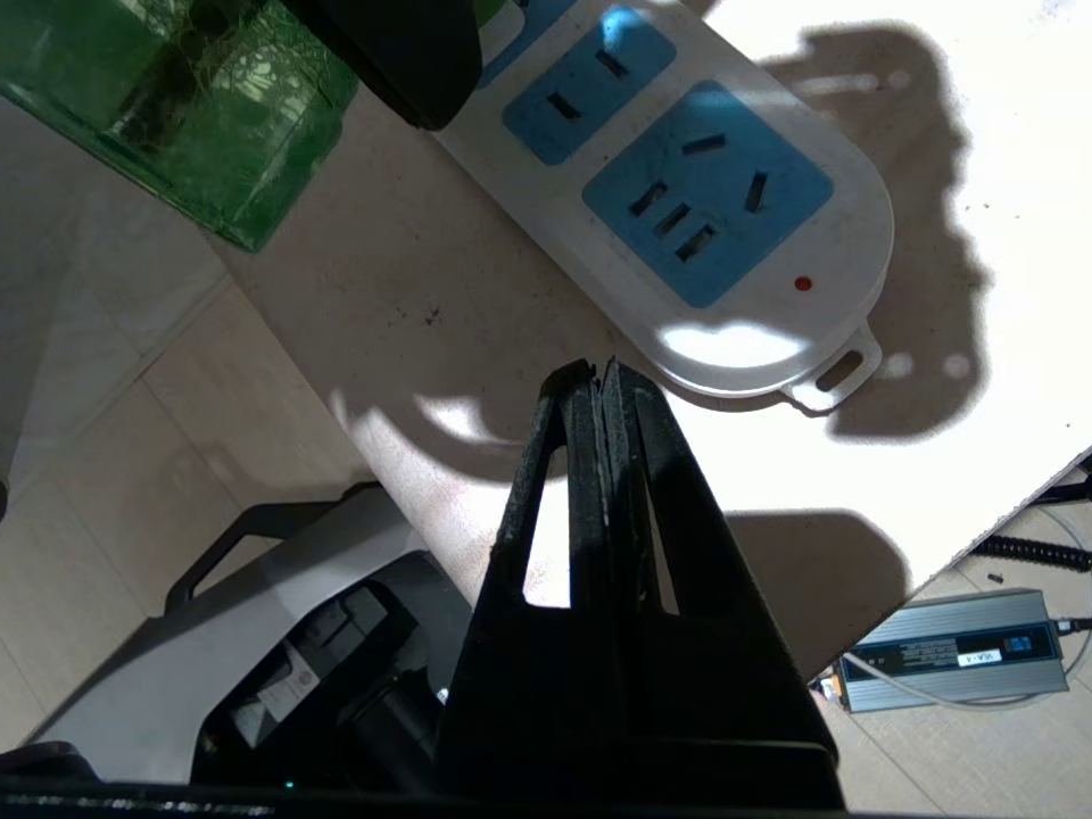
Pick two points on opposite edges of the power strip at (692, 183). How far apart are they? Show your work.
Physical size ≈ 5.7 cm
Edges: (591, 296), (781, 86)
Apparent size = √((781 − 591)² + (296 − 86)²) = 283 px
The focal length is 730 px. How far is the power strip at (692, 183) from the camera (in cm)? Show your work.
Depth = focal length × physical size ÷ apparent size = 730 × 5.7 ÷ 283 = 14.7 cm
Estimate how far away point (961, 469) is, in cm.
14.8
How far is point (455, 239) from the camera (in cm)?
18.4
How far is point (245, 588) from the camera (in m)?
0.684
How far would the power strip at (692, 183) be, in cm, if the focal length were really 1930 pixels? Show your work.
Depth = focal length × physical size ÷ apparent size = 1930 × 5.7 ÷ 283 = 38.9 cm
